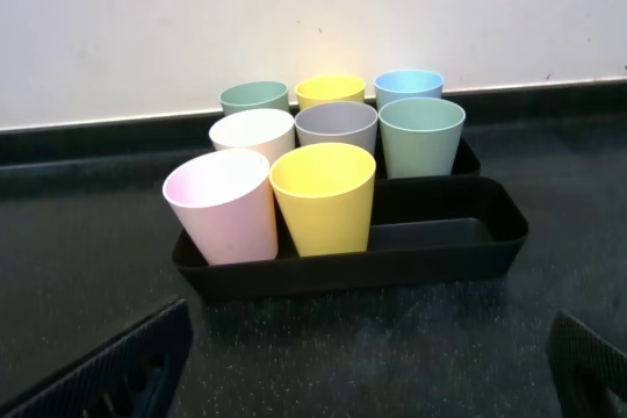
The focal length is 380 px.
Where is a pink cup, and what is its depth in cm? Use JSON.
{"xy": [216, 191], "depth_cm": 29.9}
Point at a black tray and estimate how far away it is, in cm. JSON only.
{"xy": [448, 225], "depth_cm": 33.6}
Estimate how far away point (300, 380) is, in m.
0.234
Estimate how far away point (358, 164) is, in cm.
28.5
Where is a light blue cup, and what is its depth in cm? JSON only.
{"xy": [416, 79], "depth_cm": 43.5}
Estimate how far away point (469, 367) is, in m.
0.232
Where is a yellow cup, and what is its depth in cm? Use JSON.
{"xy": [323, 174], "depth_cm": 30.3}
